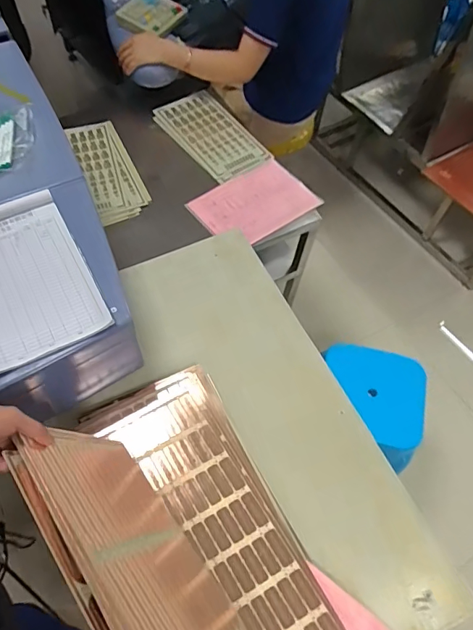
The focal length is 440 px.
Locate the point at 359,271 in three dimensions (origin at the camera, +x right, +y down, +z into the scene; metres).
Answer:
(0.586, -0.186, 2.256)

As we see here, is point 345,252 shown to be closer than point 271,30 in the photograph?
No

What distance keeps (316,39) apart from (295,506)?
4.788ft

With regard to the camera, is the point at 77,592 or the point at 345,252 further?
the point at 345,252

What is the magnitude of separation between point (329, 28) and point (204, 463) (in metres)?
1.458

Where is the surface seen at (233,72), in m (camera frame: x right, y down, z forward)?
(-0.017, -0.714, 1.451)

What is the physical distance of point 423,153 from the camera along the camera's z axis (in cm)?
219.9

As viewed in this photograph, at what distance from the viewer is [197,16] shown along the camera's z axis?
1.569 m

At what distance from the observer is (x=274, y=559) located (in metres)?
0.665

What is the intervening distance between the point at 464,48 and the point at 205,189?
1244 millimetres

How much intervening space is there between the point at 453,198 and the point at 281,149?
715 millimetres

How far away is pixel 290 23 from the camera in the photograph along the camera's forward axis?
1.509 m

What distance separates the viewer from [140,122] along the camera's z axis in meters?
1.521

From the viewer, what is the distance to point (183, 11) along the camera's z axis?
1516 millimetres

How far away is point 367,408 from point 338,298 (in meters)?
1.046

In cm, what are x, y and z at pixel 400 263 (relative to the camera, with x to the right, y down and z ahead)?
(76.3, -21.8, 222.2)

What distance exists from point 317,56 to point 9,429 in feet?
5.240

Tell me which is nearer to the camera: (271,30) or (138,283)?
(138,283)

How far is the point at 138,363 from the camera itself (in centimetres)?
80.3

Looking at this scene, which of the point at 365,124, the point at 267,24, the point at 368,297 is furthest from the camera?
the point at 365,124

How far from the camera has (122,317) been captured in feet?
2.261

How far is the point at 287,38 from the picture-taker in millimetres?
1552

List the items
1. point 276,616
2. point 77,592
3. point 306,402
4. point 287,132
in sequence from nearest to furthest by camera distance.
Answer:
point 77,592
point 276,616
point 306,402
point 287,132
